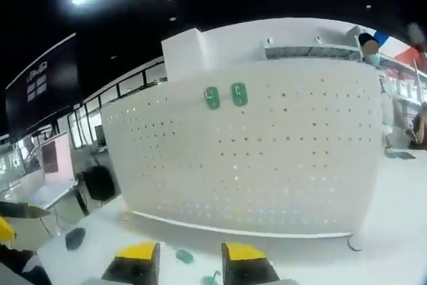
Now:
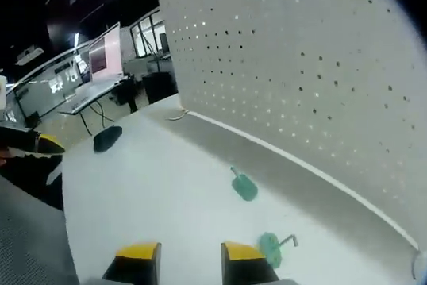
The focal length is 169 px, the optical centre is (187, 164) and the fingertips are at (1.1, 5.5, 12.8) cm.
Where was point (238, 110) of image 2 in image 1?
[173, 205]
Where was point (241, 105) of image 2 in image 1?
[176, 200]
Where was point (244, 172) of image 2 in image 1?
[181, 247]
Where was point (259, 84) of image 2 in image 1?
[189, 181]
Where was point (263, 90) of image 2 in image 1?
[193, 185]
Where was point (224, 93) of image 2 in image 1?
[161, 193]
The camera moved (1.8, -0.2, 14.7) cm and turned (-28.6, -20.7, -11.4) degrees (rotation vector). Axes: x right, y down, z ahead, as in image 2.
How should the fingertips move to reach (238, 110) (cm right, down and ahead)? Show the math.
In image 1: (173, 205)
Lens distortion: too large to triangulate
Depth by eye ≈ 30.2 cm
Right of the camera ≈ 9.7 cm
Down from the camera ≈ -10.3 cm
From the fingertips = (right, down, depth) - fingertips = (9.7, -10.3, 30.2) - (1.1, 5.5, 12.8) = (8.6, -15.8, 17.4) cm
Would closing now pinch that exact spot? no
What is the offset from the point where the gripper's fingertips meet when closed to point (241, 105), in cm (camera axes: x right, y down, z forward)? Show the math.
In image 1: (176, 200)
Lens distortion: too large to triangulate
Depth by eye ≈ 28.7 cm
Right of the camera ≈ 9.9 cm
Down from the camera ≈ -10.9 cm
From the fingertips = (right, down, depth) - fingertips = (9.9, -10.9, 28.7) - (1.1, 5.5, 12.8) = (8.8, -16.4, 15.9) cm
Would closing now pinch that exact spot? no
